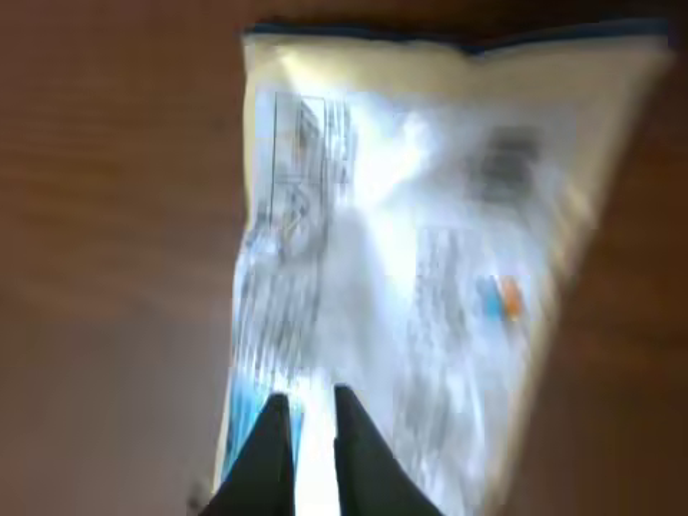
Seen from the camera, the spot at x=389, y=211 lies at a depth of 0.183 meters.
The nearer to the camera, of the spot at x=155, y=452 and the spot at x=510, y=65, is the spot at x=510, y=65.
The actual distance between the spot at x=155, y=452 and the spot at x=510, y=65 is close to 0.240 meters.
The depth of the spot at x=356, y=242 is 0.188 meters.
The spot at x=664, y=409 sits 0.196 meters from the camera.
